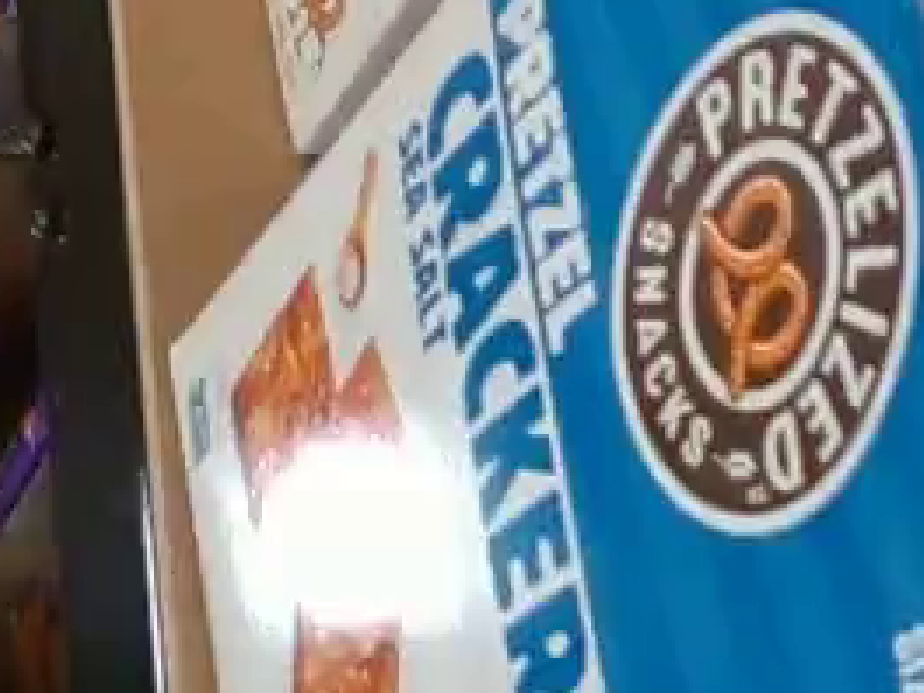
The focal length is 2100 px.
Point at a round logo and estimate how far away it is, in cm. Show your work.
Pixel: (771, 236)
Edge pixels: (752, 534), (782, 14)
Size in pixels = √((782 - 752)² + (534 - 14)²) = 521 px
Actual size ≈ 5.7 cm
Distance from the camera = focal length · actual size / size in pixels = 2100 · 5.7 / 521 = 23.0 cm
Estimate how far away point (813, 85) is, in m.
0.227
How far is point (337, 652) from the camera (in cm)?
32.4
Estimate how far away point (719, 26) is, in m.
0.242
